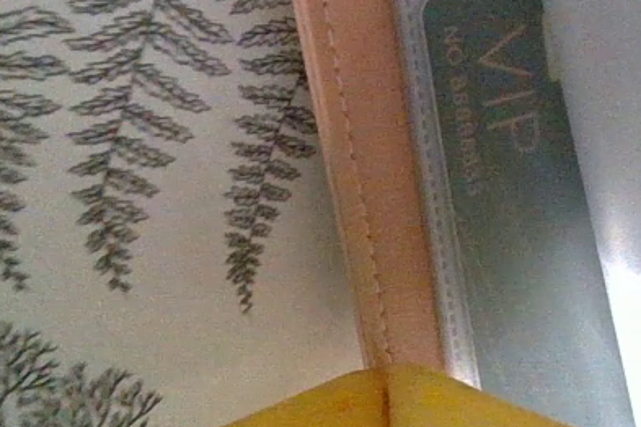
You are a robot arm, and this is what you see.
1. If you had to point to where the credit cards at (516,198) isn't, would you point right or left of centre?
left
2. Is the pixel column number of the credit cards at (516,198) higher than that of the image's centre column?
yes
